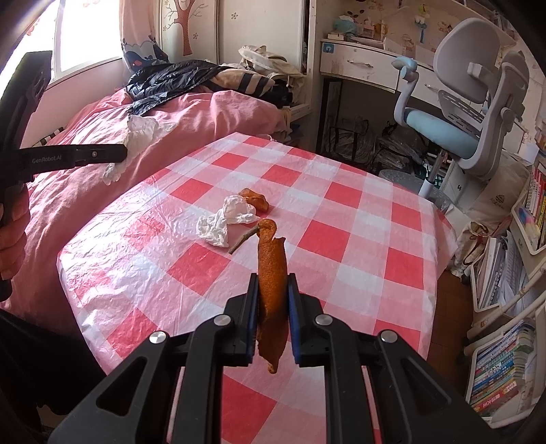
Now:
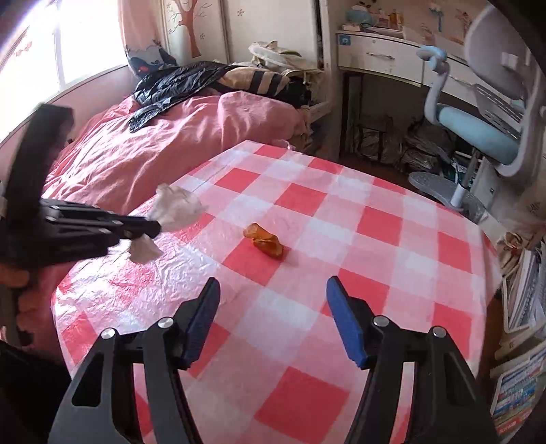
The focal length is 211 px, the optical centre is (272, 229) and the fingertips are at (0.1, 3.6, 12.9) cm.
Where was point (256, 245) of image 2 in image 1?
[248, 202]
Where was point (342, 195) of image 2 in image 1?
[314, 173]
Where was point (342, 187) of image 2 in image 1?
[314, 168]
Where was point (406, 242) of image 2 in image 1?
[364, 207]
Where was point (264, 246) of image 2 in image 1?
[255, 201]
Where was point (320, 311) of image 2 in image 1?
[298, 246]
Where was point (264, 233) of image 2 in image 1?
[254, 194]
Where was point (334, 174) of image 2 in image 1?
[308, 159]
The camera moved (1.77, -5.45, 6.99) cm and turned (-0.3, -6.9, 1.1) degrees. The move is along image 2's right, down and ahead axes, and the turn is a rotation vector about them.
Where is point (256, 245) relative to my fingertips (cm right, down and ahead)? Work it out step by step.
Match in image 1: (248, 202)
Lens distortion: small
Corrected for the turn = (248, 202) rotated by (0.3, 6.9, -1.1) degrees = (273, 201)
Parallax in y = 201 - 245 = -44 px
Pixels from centre = 201 - 229 = -28 px
Depth = (focal length * move down - pixels from centre * move ahead) / parallax = (211 * (-5.45) - (-28) * 6.99) / (-44) = (-1149.95 - (-195.72)) / (-44) = -954.23 / (-44) = 21.7 cm
Right of the camera = (x - centre x) * depth / focal length = (256 - 272) * 21.7 / 211 = -1.6 cm
Down from the camera = (y - centre y) * depth / focal length = (245 - 229) * 21.7 / 211 = 1.6 cm
Offset = (right, down, depth) - fingertips = (-1.6, 1.6, 21.7) - (0.1, 3.6, 12.9) = (-1.7, -2.0, 8.8) cm
Would closing now pinch that exact spot? no
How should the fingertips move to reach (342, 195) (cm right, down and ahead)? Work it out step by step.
Match in image 1: (314, 173)
Lens distortion: small
Corrected for the turn = (314, 173) rotated by (0.3, 6.9, -1.1) degrees = (340, 169)
Parallax in y = 169 - 195 = -26 px
Pixels from centre = 169 - 229 = -60 px
Depth = (focal length * move down - pixels from centre * move ahead) / parallax = (211 * (-5.45) - (-60) * 6.99) / (-26) = (-1149.95 - (-419.4)) / (-26) = -730.55 / (-26) = 28.1 cm
Right of the camera ≈ 9.7 cm
Down from the camera ≈ -4.8 cm
Offset = (right, down, depth) - fingertips = (9.7, -4.8, 28.1) - (0.1, 3.6, 12.9) = (9.6, -8.4, 15.2) cm
Would closing now pinch that exact spot? no
